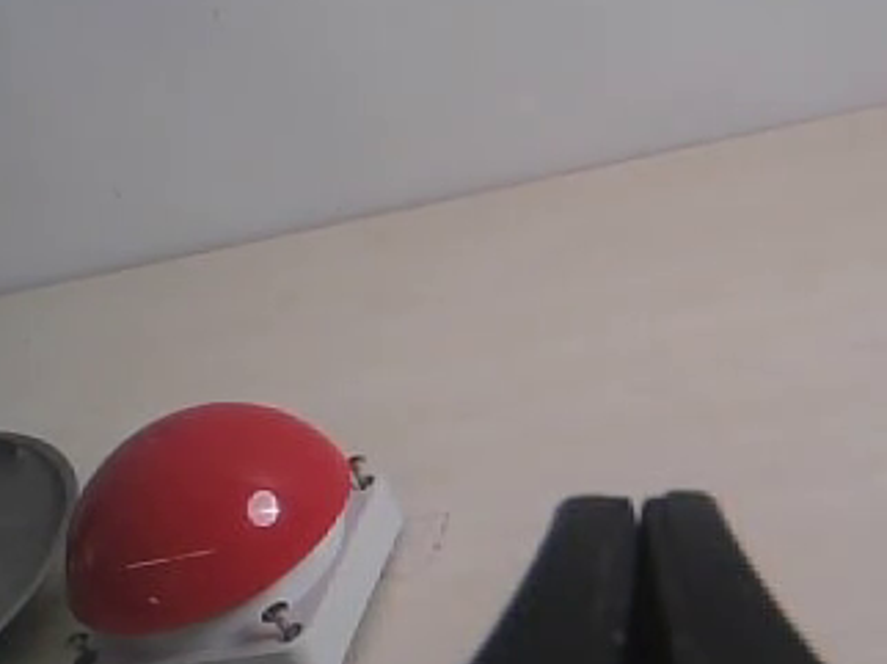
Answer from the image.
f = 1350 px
fingertips to the red button = 31.4 cm
